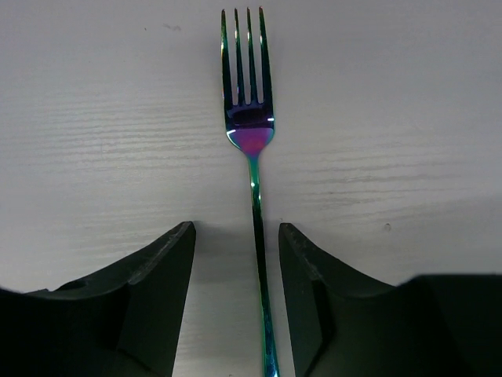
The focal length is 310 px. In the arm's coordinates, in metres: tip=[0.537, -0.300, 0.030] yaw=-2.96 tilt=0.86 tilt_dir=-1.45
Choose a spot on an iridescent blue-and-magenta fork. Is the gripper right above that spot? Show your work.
Iridescent blue-and-magenta fork: at (249, 133)
Going straight down, the gripper lands at: (236, 228)
Gap right in the image ~ 0.006 m
Gap up in the image ~ 0.045 m
Image right, in the arm's axes = (cos(yaw), sin(yaw)) = (cos(-2.96), sin(-2.96)) = (-0.984, -0.181)
Image up, in the arm's axes = (-sin(yaw), cos(yaw)) = (0.181, -0.984)
Move = gap right * image right + gap up * image up = 0.006 * (-0.984, -0.181) + 0.045 * (0.181, -0.984) = (0.002, -0.045) m
New position = tip + move = (0.537, -0.300) + (0.002, -0.045) = (0.539, -0.345) m
Length of the move = sqrt(0.002**2 + (-0.045)**2) = 0.045 m
Lined up (within 0.02 m)? 0.045 >= 0.02, so no
